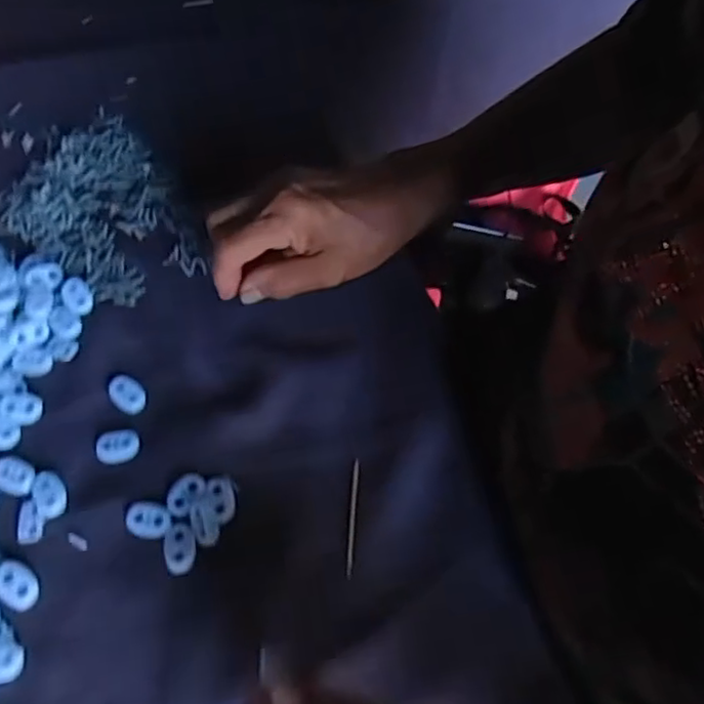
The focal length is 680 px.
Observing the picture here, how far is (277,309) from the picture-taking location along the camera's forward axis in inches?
15.96

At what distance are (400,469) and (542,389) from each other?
96 millimetres

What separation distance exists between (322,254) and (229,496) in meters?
0.135

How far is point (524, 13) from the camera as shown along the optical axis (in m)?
0.655

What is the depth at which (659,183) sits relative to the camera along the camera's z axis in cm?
24.4

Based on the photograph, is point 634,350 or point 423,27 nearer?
point 634,350

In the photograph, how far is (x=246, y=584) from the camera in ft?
1.107

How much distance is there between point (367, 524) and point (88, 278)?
22.6cm

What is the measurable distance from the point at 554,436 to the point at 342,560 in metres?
0.123

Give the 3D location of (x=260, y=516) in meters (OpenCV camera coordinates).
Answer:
(-0.047, 0.084, 0.355)

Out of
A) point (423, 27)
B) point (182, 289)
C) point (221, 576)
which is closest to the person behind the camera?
point (221, 576)

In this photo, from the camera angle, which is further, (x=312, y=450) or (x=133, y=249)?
(x=133, y=249)

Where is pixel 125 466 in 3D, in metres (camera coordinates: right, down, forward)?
(-0.120, 0.059, 0.359)

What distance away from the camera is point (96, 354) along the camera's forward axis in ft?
1.286

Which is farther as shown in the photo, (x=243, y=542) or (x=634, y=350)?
(x=243, y=542)

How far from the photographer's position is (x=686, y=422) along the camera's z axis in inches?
9.24

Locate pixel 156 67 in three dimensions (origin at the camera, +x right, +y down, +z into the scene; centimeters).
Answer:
(-17.3, -25.2, 57.4)

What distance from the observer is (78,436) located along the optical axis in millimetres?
367

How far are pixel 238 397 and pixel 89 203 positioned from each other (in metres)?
0.181

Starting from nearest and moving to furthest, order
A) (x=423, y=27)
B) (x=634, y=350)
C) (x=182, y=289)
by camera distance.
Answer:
(x=634, y=350)
(x=182, y=289)
(x=423, y=27)

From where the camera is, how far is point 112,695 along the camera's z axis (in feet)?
1.025

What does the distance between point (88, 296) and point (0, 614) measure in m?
0.174

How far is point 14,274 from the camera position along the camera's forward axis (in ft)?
1.332
